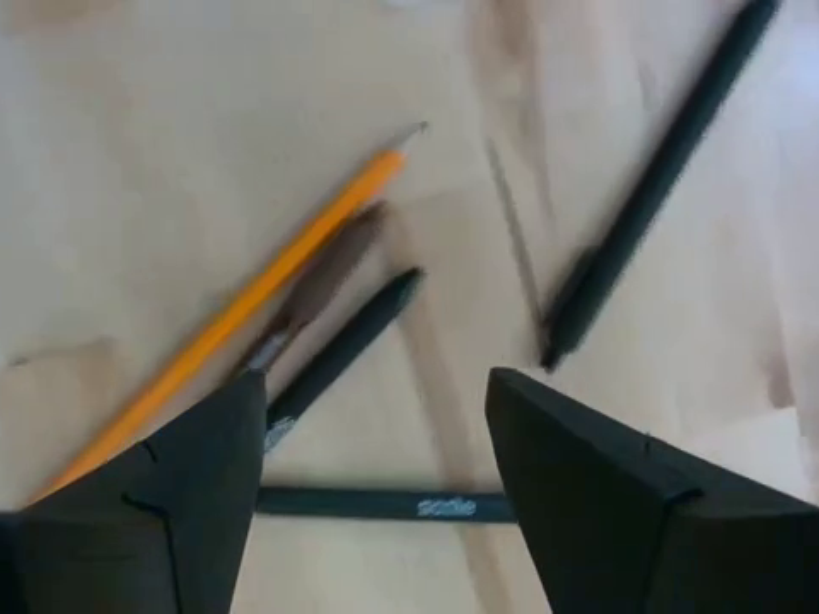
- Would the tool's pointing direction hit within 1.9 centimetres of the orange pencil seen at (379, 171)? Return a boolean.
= False
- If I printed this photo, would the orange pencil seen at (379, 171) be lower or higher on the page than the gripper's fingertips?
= Higher
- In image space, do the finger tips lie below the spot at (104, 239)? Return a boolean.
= True
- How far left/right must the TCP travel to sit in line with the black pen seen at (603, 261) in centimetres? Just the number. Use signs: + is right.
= 7.9
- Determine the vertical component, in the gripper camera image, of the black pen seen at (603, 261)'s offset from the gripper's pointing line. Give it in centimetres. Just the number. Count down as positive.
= -0.4
